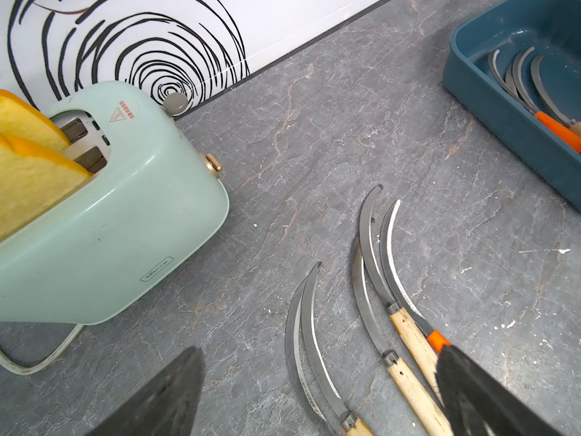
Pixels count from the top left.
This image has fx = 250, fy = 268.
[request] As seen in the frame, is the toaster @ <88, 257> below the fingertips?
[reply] No
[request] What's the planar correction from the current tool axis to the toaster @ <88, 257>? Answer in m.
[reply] Left 0.205 m, then down 0.048 m
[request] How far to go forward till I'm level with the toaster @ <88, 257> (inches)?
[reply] Roughly 4.8 in
